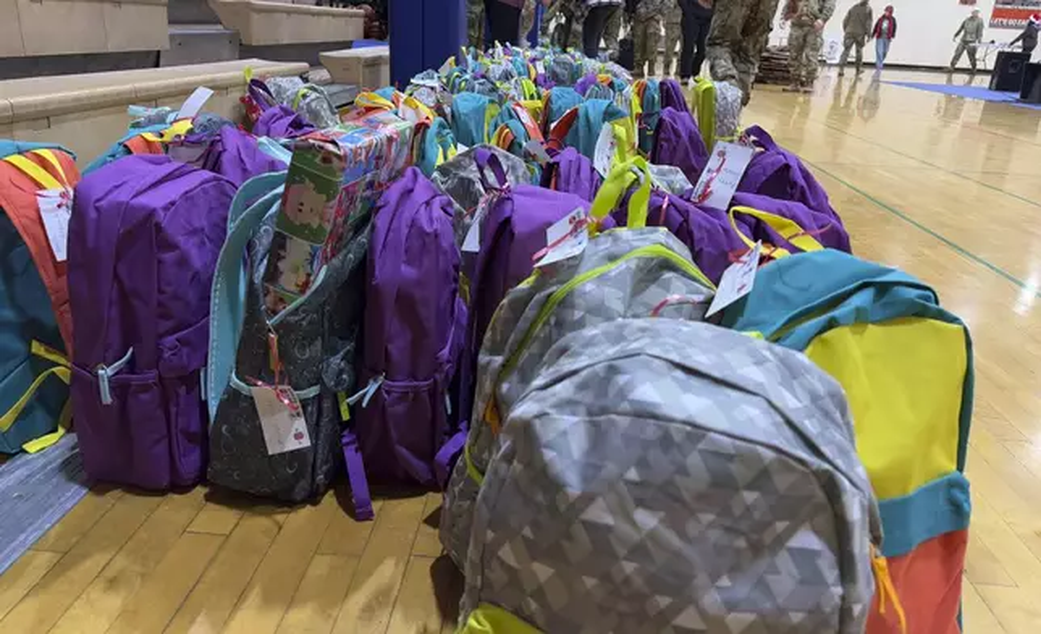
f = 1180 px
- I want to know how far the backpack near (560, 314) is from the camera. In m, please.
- 1.241 m
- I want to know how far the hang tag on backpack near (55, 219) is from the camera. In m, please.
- 1.564 m
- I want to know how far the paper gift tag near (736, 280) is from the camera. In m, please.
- 1.275 m
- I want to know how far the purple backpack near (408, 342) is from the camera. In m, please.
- 1.518 m
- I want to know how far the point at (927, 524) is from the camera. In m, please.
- 1.186 m
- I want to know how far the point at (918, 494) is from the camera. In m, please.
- 1.177 m
